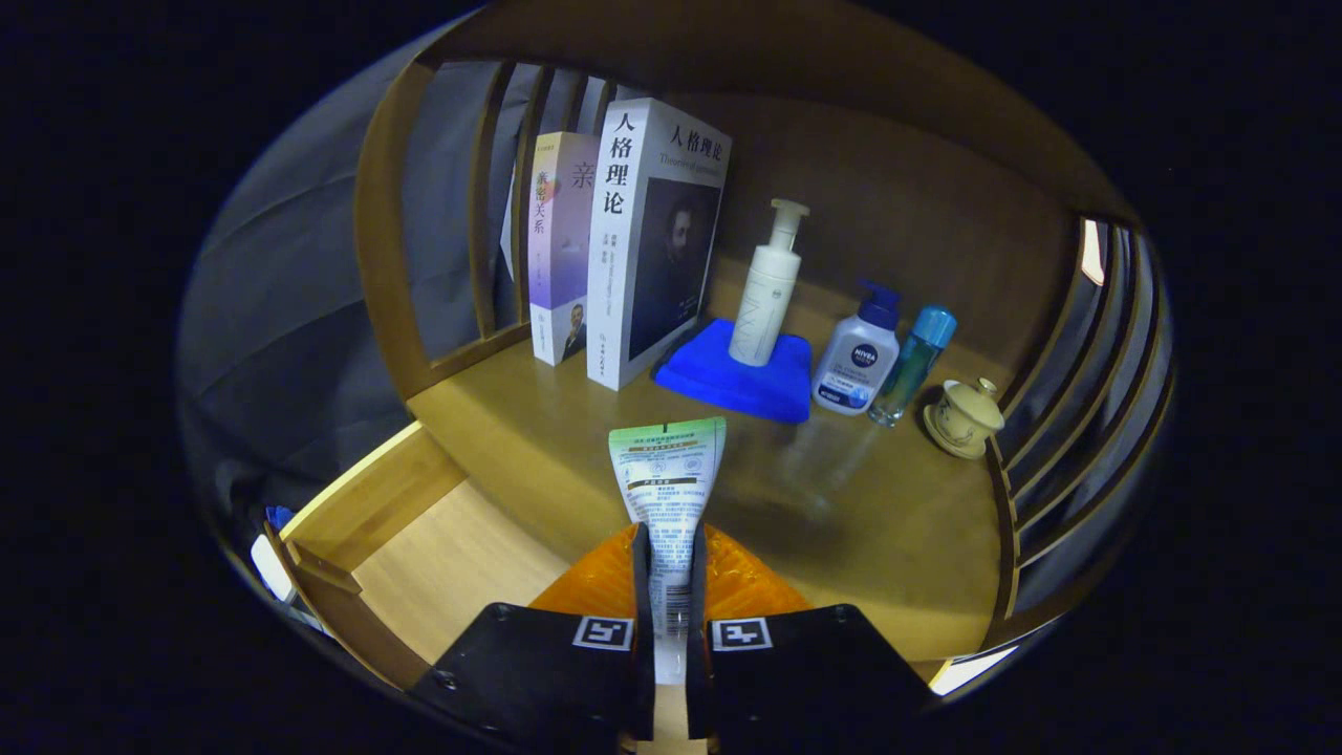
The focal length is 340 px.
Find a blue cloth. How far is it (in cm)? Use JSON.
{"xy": [766, 391], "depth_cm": 27.5}
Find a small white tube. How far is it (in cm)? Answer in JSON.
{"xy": [664, 454], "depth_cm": 15.6}
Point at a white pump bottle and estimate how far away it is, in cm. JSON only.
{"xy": [776, 263], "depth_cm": 25.6}
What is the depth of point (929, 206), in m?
0.222
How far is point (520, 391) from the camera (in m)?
0.269
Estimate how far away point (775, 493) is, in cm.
21.5
